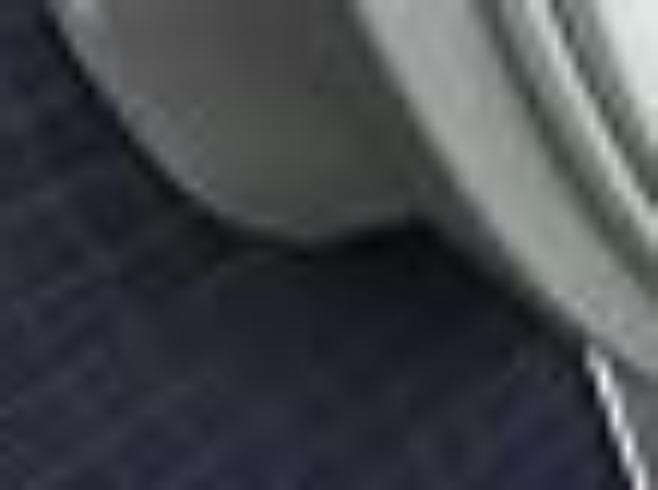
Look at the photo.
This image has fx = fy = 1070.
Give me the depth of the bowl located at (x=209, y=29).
0.605 m.
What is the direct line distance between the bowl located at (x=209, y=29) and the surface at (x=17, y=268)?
0.189 m.
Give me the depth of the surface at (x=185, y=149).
0.696 m.
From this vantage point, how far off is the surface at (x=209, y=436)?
0.745 m.
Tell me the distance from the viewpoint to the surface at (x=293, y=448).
0.780 m.
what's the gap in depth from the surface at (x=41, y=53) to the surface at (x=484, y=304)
0.191 m.
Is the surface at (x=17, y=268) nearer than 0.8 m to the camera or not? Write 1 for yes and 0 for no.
1
